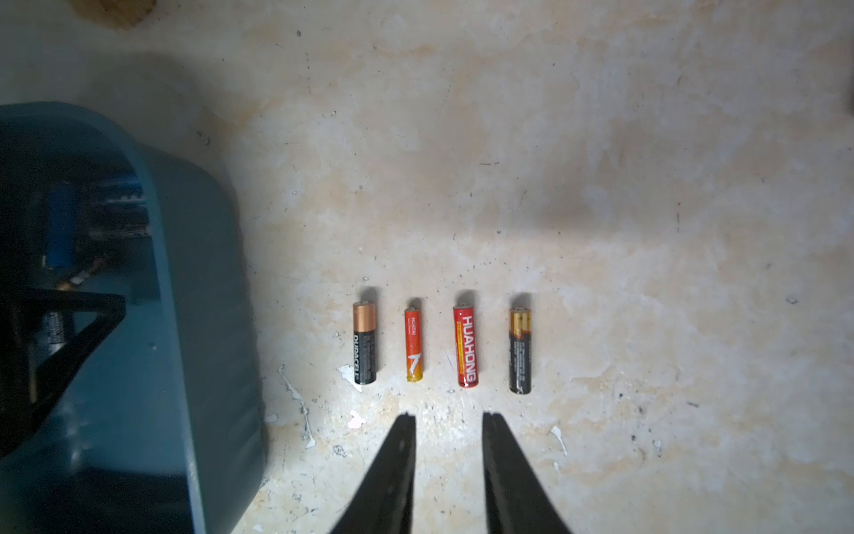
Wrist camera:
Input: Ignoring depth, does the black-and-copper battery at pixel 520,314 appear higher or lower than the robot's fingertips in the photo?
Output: higher
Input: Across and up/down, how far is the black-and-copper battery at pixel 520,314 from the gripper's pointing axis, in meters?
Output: right: 0.048 m, then down: 0.021 m
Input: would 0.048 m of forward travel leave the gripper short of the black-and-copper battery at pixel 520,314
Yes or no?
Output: yes
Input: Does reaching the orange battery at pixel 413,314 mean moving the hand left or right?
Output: left
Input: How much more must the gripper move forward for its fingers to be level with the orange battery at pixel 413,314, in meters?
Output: 0.095 m
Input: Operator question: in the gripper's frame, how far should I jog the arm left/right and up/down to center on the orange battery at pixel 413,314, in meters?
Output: left: 0.018 m, then down: 0.024 m
